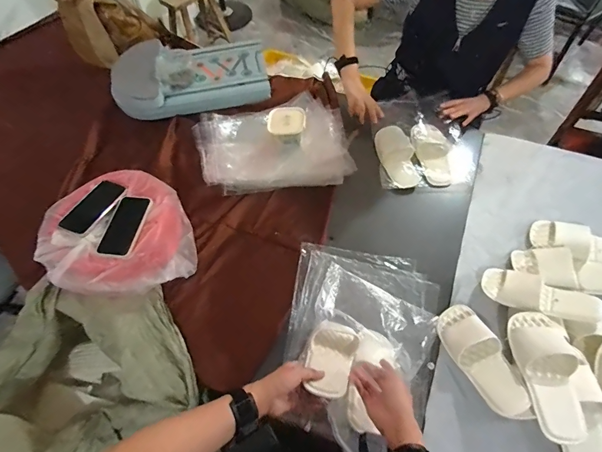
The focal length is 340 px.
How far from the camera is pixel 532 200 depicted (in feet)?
2.90

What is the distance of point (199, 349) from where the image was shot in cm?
81.3

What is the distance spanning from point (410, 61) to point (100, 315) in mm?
1221

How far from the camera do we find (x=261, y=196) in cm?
94.1

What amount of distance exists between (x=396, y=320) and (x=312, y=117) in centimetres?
62.5

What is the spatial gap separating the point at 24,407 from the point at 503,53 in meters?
1.65

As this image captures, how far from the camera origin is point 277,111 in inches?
39.54

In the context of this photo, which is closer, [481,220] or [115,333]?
[115,333]

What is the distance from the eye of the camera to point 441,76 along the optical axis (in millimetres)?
1095

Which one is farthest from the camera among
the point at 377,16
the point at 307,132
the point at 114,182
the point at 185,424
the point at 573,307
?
the point at 377,16

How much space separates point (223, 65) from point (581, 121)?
131.7 cm

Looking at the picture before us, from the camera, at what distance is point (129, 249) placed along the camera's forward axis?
0.74 m

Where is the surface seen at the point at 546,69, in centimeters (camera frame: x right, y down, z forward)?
(72.9, -46.6, 100.4)

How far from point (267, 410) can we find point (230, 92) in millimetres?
922

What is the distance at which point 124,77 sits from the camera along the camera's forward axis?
1.12 m

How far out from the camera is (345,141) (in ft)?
3.32

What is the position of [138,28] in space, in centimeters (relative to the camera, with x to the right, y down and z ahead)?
(-54.6, -66.4, 113.4)

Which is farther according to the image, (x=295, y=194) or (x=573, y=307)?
(x=295, y=194)

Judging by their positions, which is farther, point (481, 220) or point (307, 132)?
point (307, 132)

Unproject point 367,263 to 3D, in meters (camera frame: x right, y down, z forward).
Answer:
(0.166, 0.093, 0.841)

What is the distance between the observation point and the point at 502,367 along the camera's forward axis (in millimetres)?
652

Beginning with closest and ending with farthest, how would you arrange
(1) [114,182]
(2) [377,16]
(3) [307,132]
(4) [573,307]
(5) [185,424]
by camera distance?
(5) [185,424] → (4) [573,307] → (1) [114,182] → (3) [307,132] → (2) [377,16]

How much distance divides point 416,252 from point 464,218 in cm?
16.8
